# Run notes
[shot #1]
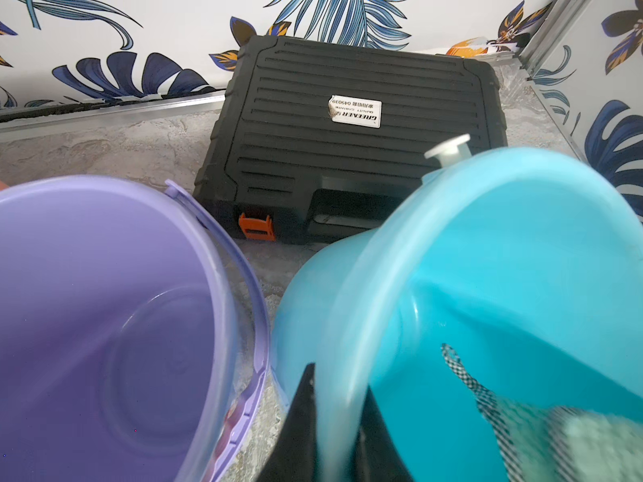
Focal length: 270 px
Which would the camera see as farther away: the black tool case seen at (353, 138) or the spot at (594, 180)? The black tool case seen at (353, 138), it's more distant.
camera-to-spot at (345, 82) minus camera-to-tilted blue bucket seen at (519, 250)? Roughly 20.9 cm farther from the camera.
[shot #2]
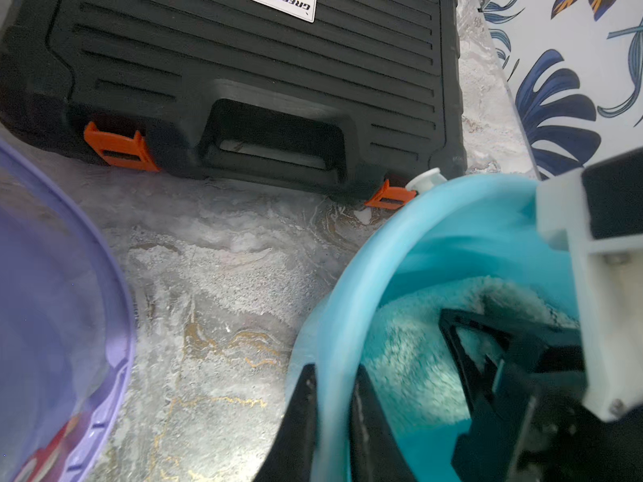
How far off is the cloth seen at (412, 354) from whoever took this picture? Around 18.3 cm.
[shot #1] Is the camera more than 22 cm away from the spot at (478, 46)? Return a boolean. true
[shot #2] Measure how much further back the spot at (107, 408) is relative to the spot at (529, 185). by 4.0 cm
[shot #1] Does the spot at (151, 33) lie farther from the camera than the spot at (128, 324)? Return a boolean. true
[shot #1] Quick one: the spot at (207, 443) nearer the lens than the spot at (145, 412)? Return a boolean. true
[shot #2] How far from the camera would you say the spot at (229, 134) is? That's 22.5 cm.
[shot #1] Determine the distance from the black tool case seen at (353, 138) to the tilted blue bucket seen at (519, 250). 22.6 cm
